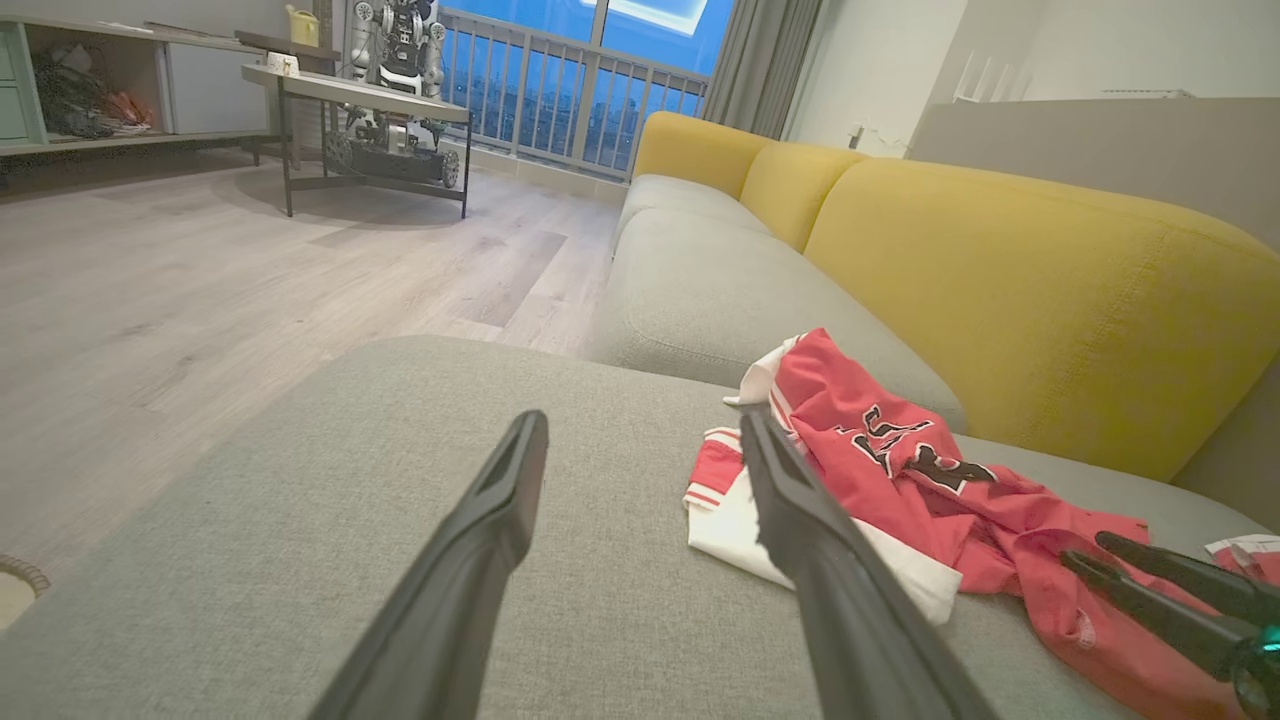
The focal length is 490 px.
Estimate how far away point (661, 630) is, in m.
0.234
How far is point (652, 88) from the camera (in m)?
3.206
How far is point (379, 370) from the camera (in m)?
0.402
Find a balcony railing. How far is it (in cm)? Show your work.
Position in the image: (561, 91)
Opposite edges: (547, 161), (577, 46)
Size in pixels = √((577 − 547)² + (161 − 46)²) = 119 px
Physical size ≈ 74.6 cm
Distance = focal length × physical size ÷ size in pixels = 490 × 74.6 ÷ 119 = 307.2 cm
